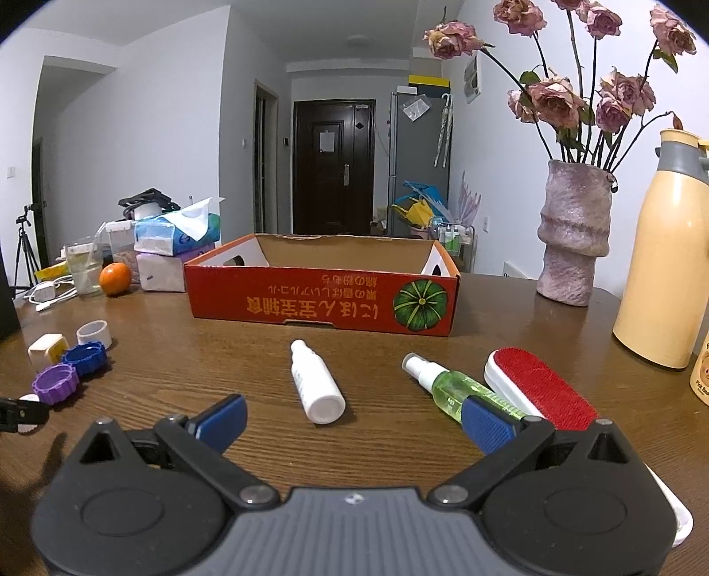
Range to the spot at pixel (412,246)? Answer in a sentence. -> The camera is 55.1 centimetres from the spot at pixel (412,246).
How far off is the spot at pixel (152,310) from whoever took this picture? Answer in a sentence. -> I'd estimate 42.2 centimetres.
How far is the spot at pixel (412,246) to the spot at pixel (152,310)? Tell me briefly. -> About 43.2 centimetres, straight-line.
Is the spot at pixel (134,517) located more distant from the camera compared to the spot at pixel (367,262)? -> no
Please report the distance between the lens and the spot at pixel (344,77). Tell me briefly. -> 379.2 centimetres or so.
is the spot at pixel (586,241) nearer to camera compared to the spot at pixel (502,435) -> no
